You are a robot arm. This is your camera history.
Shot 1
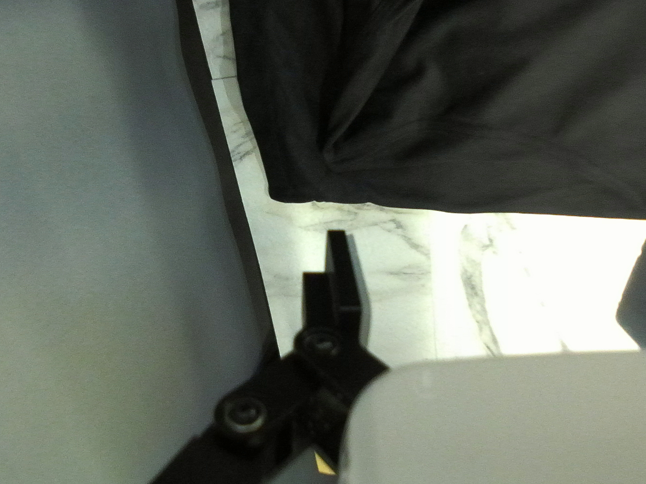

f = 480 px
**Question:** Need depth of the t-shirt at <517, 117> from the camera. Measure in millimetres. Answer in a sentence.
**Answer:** From where the picture was taken, the t-shirt at <517, 117> is about 318 millimetres away.

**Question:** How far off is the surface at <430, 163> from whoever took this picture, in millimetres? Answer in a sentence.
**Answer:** From the lens, the surface at <430, 163> is about 345 millimetres away.

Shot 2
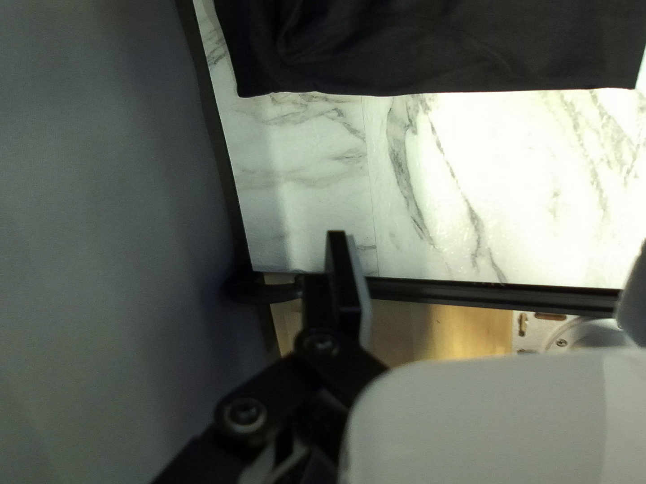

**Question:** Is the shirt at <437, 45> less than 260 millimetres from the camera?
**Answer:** Nope

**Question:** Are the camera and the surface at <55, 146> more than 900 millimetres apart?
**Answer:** Nope

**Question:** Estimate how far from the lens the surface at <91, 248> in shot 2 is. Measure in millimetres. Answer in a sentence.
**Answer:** The camera sees the surface at <91, 248> in shot 2 at a depth of 391 millimetres.

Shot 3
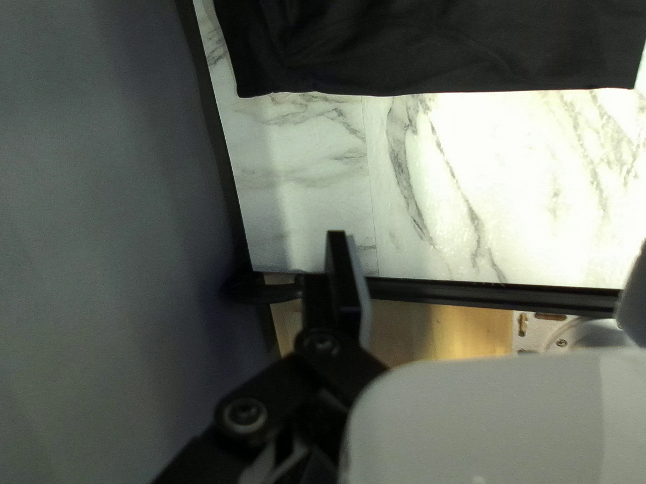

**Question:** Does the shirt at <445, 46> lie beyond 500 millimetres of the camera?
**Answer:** Nope

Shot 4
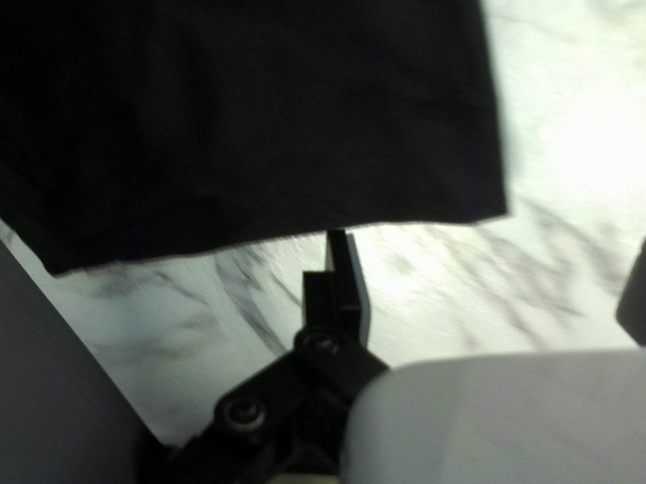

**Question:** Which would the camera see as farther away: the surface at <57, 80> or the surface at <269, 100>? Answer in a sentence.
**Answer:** Out of the surface at <57, 80> and the surface at <269, 100>, the one further from the camera is the surface at <57, 80>.

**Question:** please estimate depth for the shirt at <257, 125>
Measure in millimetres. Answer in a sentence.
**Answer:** The shirt at <257, 125> has a depth from the camera of 235 millimetres.

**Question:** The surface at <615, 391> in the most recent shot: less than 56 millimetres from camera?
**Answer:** Nope

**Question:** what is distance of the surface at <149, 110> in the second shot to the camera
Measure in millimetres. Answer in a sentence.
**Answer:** The estimated depth of the surface at <149, 110> in the second shot from the camera is 446 millimetres.

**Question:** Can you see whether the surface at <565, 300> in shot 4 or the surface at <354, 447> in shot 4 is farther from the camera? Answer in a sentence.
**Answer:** Of the surface at <565, 300> in shot 4 and the surface at <354, 447> in shot 4, the one farther from the camera is the surface at <565, 300> in shot 4.

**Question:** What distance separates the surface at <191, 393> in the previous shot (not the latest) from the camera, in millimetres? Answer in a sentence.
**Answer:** In camera coordinates, the surface at <191, 393> in the previous shot (not the latest) has a depth of 529 millimetres.

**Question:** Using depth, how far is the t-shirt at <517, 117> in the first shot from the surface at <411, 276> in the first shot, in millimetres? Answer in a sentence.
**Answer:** Measured point to point, the t-shirt at <517, 117> in the first shot and the surface at <411, 276> in the first shot are 146 millimetres apart.

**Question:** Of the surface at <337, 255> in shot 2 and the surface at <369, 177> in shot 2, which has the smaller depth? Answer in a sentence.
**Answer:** In the depth comparison of the surface at <337, 255> in shot 2 and the surface at <369, 177> in shot 2, the closer one is the surface at <337, 255> in shot 2.

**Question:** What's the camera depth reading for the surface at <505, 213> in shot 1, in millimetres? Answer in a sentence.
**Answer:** The estimated depth of the surface at <505, 213> in shot 1 from the camera is 353 millimetres.

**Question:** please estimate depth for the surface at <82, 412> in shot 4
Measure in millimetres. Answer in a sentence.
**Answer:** The distance from the camera to the surface at <82, 412> in shot 4 is 422 millimetres.

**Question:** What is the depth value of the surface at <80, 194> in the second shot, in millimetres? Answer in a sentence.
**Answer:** The distance from the camera to the surface at <80, 194> in the second shot is 379 millimetres.

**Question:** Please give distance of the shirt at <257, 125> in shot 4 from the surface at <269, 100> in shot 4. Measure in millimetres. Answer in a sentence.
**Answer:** Measured point to point, the shirt at <257, 125> in shot 4 and the surface at <269, 100> in shot 4 are 14 millimetres apart.

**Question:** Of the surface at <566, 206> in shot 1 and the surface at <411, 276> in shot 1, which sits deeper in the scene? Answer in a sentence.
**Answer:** Of the surface at <566, 206> in shot 1 and the surface at <411, 276> in shot 1, the camera is farther from the surface at <411, 276> in shot 1.

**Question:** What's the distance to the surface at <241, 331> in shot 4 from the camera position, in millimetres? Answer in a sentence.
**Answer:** The depth at the surface at <241, 331> in shot 4 is 348 millimetres.

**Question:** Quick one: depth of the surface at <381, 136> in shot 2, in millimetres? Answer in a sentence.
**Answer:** From the lens, the surface at <381, 136> in shot 2 is about 472 millimetres away.

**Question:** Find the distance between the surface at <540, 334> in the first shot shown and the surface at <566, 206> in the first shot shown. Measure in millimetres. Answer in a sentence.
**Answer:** In the real scene, the surface at <540, 334> in the first shot shown and the surface at <566, 206> in the first shot shown are separated by 114 millimetres, point to point.

